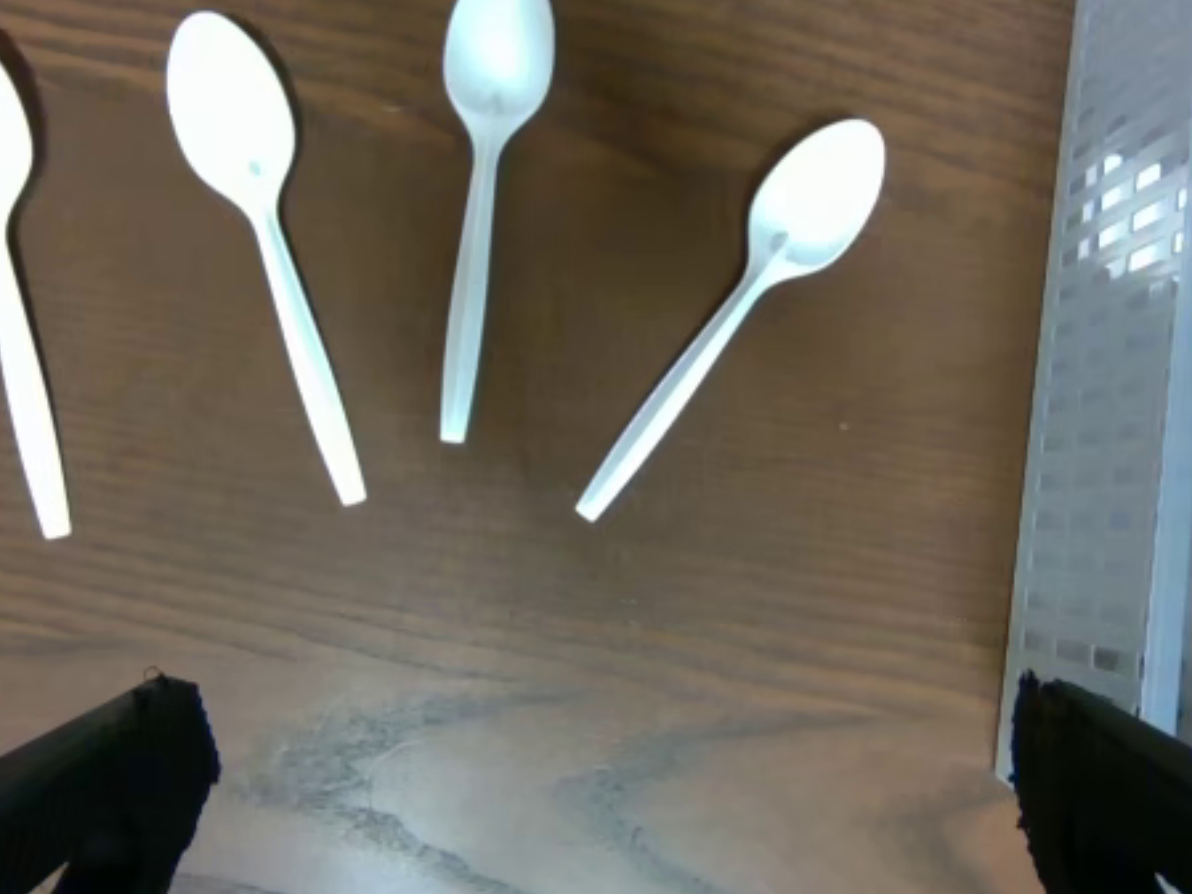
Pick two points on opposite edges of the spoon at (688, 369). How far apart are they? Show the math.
Real size ≈ 17.1 cm
Endpoints: (580, 514), (872, 126)
Size in pixels = √((872 - 580)² + (514 - 126)²) = 486 px
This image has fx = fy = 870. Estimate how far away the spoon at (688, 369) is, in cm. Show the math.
Distance = focal length × real size / size in pixels = 870 × 17.1 / 486 = 30.6 cm
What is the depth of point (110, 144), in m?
0.290
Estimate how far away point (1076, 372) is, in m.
0.288
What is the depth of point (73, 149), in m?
0.289
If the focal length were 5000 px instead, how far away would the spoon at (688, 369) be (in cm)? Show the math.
Distance = focal length × real size / size in pixels = 5000 × 17.1 / 486 = 175.9 cm
